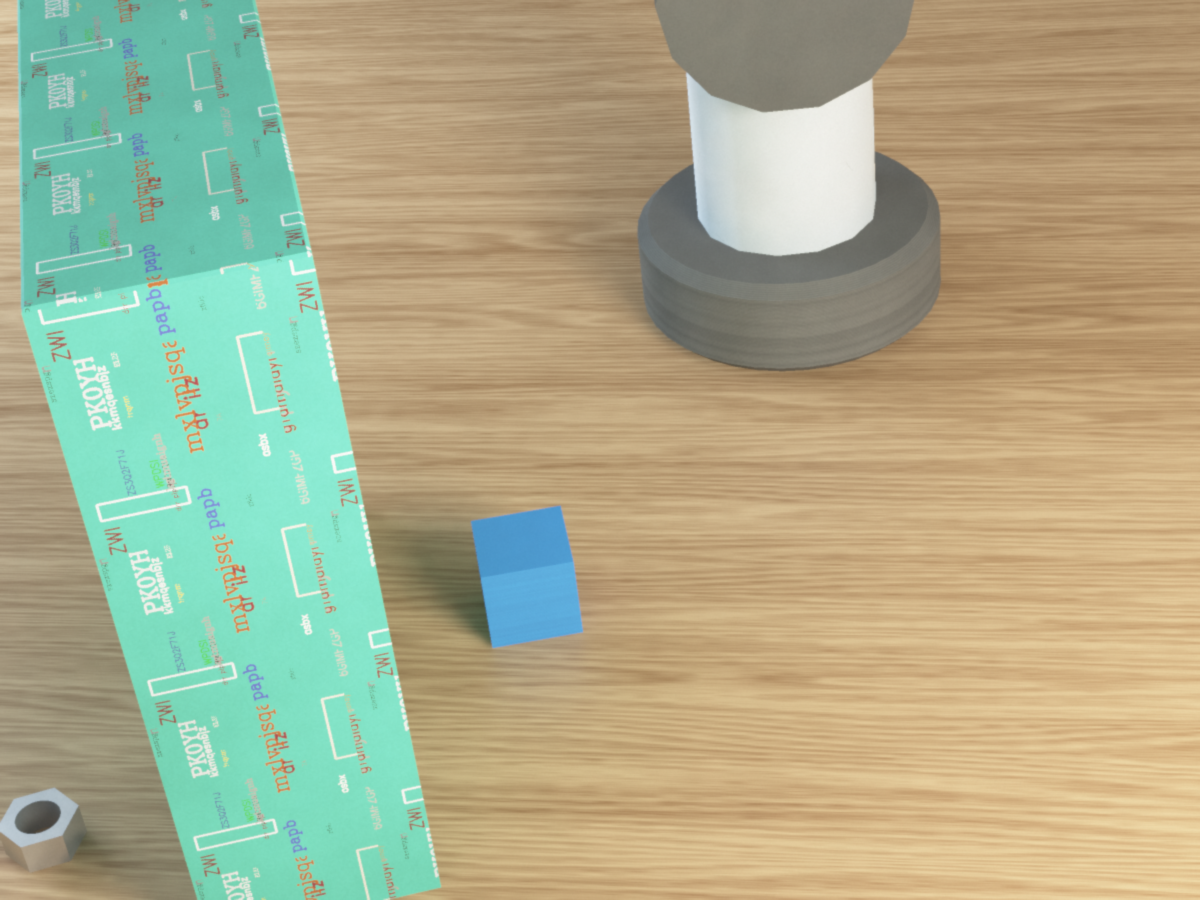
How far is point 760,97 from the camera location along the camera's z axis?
0.697 m

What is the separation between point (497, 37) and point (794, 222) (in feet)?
0.933

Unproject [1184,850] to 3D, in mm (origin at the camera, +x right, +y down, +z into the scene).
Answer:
(149, 102, 566)

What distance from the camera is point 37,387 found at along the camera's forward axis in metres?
0.790

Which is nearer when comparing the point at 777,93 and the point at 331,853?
the point at 331,853

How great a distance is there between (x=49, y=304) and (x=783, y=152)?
323 millimetres

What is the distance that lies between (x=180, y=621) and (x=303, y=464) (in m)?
0.051

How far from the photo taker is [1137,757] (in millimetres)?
594

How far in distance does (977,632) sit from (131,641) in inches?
9.88

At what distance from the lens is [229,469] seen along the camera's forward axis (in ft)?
1.611

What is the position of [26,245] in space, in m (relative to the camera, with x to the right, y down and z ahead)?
(-0.123, -0.044, 0.479)

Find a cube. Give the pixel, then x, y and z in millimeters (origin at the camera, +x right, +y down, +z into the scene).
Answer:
(527, 576), at (-21, 36, 641)

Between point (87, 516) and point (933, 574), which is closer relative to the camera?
point (87, 516)

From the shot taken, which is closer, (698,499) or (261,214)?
(261,214)

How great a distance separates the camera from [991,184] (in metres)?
0.838

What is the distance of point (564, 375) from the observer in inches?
30.08

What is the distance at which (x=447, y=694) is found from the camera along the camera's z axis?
2.100 ft

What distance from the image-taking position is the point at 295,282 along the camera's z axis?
18.41 inches
